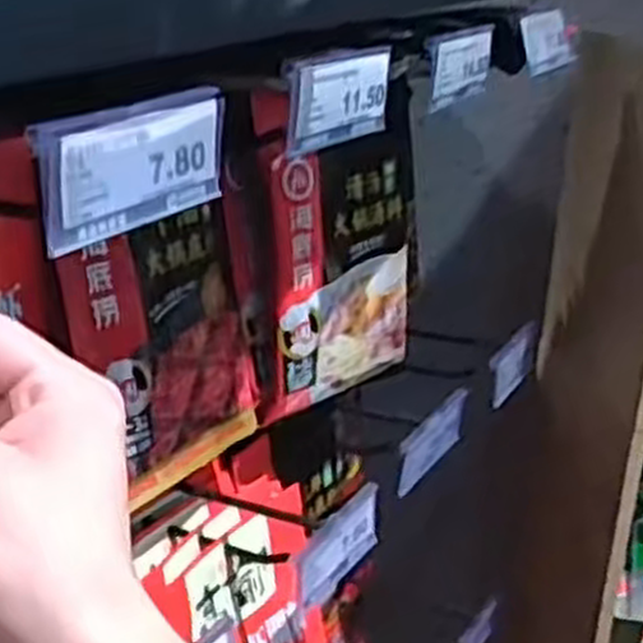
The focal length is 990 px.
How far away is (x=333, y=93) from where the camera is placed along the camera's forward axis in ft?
1.68

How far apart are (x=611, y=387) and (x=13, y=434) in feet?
2.21

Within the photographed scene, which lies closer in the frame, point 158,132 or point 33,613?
point 33,613

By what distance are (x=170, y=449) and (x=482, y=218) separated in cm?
75.1

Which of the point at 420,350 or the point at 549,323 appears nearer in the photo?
the point at 549,323

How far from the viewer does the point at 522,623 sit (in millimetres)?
1061

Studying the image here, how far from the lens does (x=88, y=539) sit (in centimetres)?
27.4

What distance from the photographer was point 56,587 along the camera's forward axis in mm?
263

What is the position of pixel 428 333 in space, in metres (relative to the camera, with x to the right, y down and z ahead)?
(0.150, 0.018, 1.396)

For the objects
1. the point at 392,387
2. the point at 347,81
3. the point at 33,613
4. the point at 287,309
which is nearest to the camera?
the point at 33,613

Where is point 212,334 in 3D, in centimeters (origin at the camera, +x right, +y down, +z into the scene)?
(-7.1, 0.9, 65.8)

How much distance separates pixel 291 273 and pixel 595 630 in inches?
19.13

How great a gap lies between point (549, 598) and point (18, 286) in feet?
2.22

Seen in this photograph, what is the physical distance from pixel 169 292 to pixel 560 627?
1.949ft

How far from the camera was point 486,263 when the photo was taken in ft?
4.22

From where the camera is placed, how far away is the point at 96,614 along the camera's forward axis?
0.869 ft

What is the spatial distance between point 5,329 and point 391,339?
508mm

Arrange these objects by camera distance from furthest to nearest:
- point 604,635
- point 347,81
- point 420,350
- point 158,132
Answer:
point 420,350
point 604,635
point 347,81
point 158,132

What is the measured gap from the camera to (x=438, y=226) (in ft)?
4.38

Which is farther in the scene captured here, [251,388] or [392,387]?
[392,387]

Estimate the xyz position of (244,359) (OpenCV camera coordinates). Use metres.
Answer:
(-0.054, 0.027, 0.703)

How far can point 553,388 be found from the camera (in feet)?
3.19

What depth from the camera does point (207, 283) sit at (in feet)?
2.12
